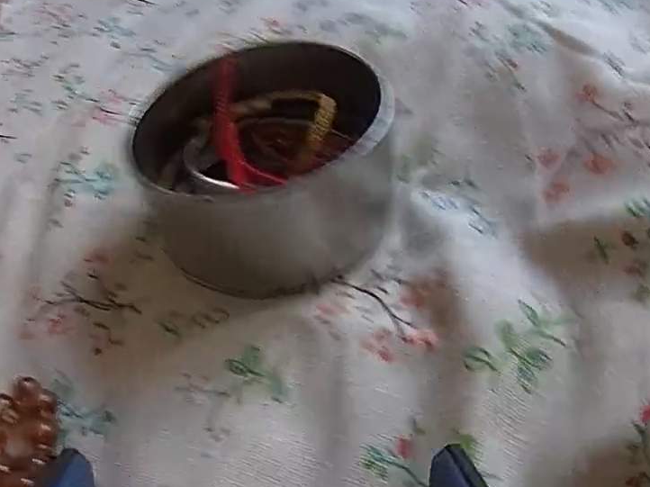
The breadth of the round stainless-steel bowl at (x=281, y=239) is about 8.4 cm.
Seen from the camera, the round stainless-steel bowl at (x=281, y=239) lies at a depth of 17.5 cm.
